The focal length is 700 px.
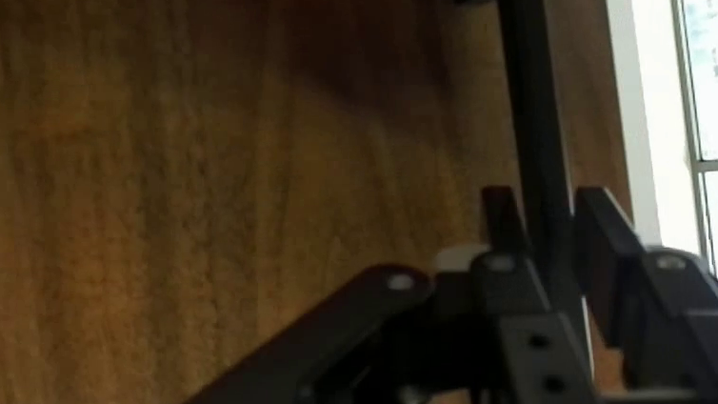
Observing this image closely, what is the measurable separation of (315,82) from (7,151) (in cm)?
7.2

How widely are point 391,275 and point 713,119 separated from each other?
2915 mm

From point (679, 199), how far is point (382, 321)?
273.3 cm

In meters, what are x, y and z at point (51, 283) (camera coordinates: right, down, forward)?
(-0.069, 0.018, 0.165)

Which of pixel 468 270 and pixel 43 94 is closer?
pixel 468 270

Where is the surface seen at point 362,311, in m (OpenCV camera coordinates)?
(0.001, 0.017, 0.113)

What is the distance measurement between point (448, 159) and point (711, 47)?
284.8 cm

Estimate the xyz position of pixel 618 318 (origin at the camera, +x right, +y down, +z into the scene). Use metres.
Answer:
(0.051, 0.023, 0.136)

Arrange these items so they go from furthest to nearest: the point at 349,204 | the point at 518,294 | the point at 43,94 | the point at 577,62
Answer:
the point at 577,62, the point at 349,204, the point at 43,94, the point at 518,294

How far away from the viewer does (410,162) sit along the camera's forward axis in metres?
0.191

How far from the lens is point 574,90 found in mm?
207

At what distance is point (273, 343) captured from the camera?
10.7cm

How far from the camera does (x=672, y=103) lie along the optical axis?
2574 mm

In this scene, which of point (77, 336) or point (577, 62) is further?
point (577, 62)

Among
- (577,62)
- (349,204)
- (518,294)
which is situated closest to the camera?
(518,294)

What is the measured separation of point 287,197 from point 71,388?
0.065m

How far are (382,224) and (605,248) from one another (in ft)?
0.214

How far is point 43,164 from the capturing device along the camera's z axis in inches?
6.43

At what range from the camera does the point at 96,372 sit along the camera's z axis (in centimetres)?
16.8

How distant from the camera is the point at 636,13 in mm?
2398

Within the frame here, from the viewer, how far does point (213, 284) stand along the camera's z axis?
0.577 ft

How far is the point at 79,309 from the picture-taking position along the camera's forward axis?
0.547 feet
